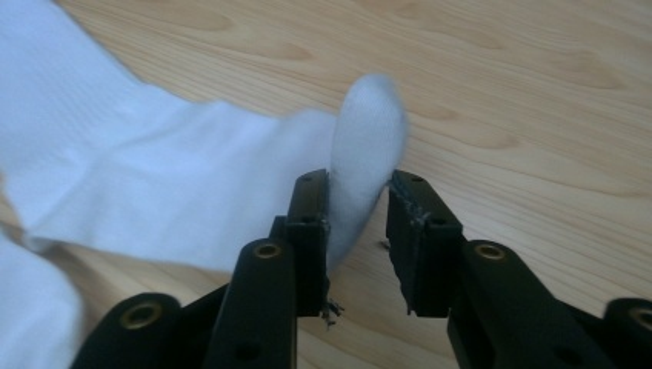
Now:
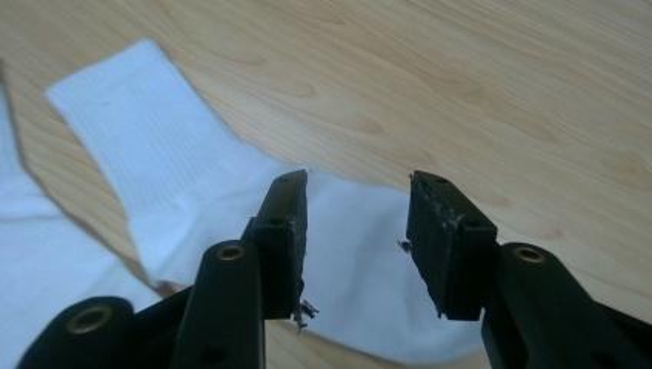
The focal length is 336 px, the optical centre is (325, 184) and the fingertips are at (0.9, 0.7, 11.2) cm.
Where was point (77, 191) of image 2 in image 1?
out of view
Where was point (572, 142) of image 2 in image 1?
[520, 46]
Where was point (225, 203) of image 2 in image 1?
[125, 153]
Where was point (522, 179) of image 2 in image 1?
[468, 89]
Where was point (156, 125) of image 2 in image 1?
[39, 74]
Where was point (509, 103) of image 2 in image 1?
[449, 14]
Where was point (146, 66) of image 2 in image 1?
[26, 11]
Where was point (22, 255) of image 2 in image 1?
out of view
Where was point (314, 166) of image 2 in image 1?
[233, 101]
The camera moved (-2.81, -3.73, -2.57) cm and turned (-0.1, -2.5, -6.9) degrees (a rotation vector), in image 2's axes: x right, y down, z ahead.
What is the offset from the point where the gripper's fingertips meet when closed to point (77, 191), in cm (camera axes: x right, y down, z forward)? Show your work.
Same point in image 1: out of view, so can't triangulate
Depth by eye ≈ 18.4 cm
Right of the camera = (x − centre x) × depth ÷ focal length = (77 − 325) × 18.4 ÷ 336 = -13.6 cm
Down from the camera = (y − centre y) × depth ÷ focal length = (191 − 184) × 18.4 ÷ 336 = 0.4 cm
Offset = (right, down, depth) − fingertips = (-13.6, 0.4, 18.4) − (0.9, 0.7, 11.2) = (-14.5, -0.3, 7.2) cm
Between the fingers? no
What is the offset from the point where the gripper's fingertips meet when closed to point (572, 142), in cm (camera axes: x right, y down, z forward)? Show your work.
Same point in image 1: (520, 46)
Lens distortion: small
With the camera's turn undone = (520, 46) rotated by (0.1, 2.5, 6.9) degrees = (556, 67)
Shift in y = 67 − 142 = -75 px
Pixels from centre = 67 − 184 = -117 px
Depth = (focal length × move down − pixels from centre × move ahead) ÷ shift = (336 × (-3.73) − (-117) × (-2.57)) ÷ (-75) = (-1253.28 − 300.69) ÷ (-75) = -1553.97 ÷ (-75) = 20.7 cm
Right of the camera ≈ 15.4 cm
Down from the camera ≈ -2.6 cm
Offset = (right, down, depth) − fingertips = (15.4, -2.6, 20.7) − (0.9, 0.7, 11.2) = (14.5, -3.3, 9.5) cm
Between the fingers? no
